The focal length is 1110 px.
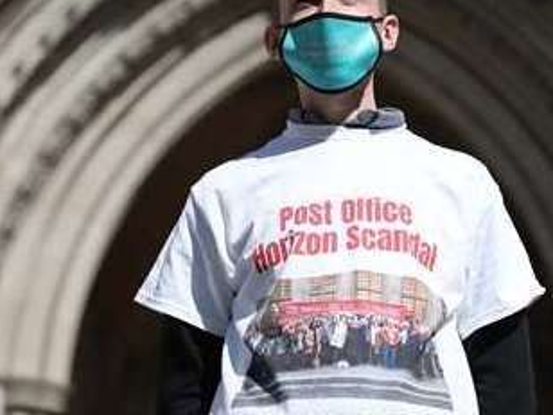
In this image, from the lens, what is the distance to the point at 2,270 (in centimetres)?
753

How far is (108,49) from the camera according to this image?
8.00 m

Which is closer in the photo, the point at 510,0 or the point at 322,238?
the point at 322,238

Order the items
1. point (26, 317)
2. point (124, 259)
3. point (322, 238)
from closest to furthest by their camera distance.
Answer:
point (322, 238)
point (26, 317)
point (124, 259)

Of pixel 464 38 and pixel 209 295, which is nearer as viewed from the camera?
pixel 209 295

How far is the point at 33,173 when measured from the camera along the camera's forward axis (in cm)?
772

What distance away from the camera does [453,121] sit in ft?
26.8

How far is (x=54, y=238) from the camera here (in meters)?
7.79

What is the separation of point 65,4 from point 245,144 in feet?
10.8

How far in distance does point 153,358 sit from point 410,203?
981 cm

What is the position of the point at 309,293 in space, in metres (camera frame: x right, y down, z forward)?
(0.05, 0.12, 1.52)

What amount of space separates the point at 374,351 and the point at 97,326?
9654 mm

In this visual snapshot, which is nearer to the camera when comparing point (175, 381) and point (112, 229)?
point (175, 381)

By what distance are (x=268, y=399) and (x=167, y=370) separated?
23 cm

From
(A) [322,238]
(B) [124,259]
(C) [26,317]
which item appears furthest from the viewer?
(B) [124,259]

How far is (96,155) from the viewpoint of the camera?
803 centimetres

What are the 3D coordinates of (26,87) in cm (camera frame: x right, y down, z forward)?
(-172, -83, 768)

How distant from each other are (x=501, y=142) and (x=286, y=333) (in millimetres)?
6709

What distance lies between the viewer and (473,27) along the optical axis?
8.04 meters

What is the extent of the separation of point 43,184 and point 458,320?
6.48m

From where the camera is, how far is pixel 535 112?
7.84 metres

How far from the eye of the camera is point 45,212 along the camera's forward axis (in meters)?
7.78

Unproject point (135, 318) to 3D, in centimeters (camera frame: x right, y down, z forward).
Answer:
(-140, 111, 1111)
